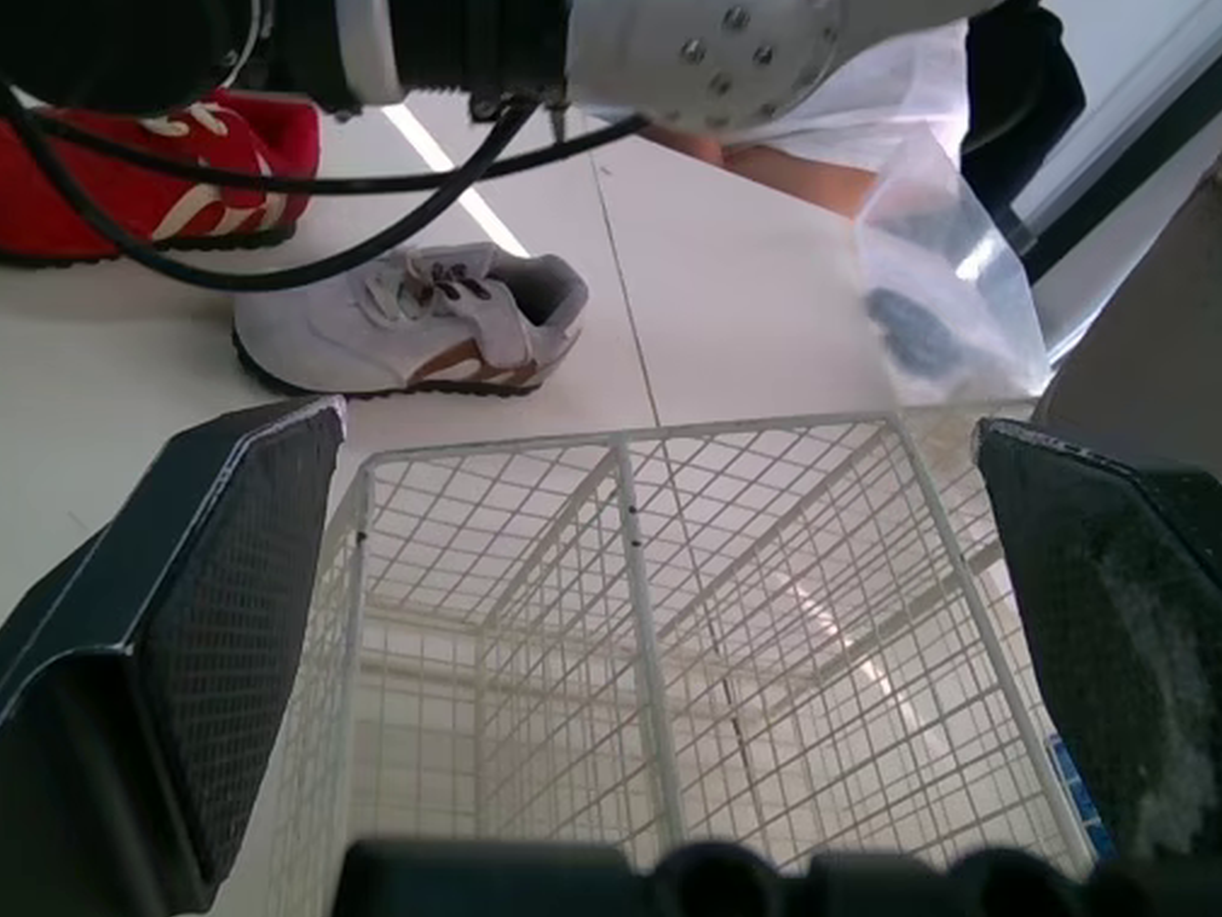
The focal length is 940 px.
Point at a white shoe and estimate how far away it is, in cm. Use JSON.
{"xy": [473, 318], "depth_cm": 41.4}
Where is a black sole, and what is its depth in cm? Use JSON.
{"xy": [473, 388], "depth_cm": 45.0}
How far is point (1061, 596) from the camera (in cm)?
8.3
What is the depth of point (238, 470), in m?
0.07
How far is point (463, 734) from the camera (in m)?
0.34
